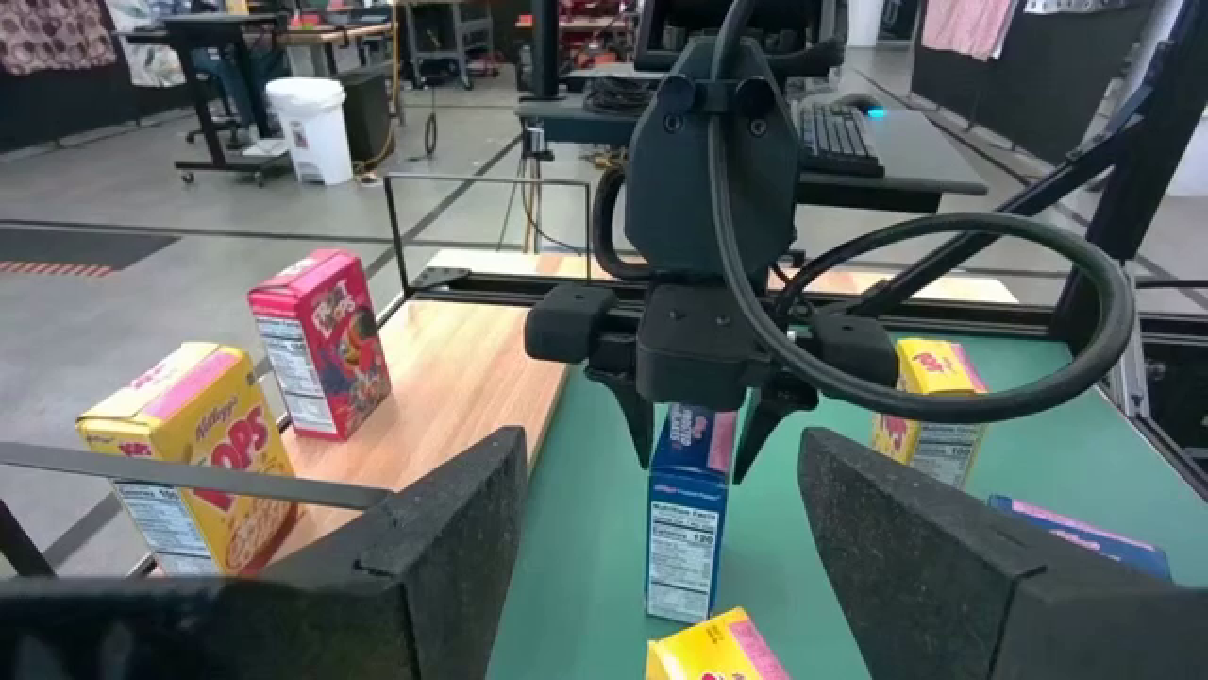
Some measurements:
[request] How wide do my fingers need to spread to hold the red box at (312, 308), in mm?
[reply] roughly 78 millimeters
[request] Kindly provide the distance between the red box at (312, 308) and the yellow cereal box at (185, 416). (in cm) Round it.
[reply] roughly 13 centimeters
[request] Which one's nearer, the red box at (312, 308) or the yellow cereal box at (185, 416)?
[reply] the yellow cereal box
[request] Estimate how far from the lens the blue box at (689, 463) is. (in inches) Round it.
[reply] roughly 13 inches
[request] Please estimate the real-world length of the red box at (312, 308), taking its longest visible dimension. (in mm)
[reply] roughly 131 millimeters
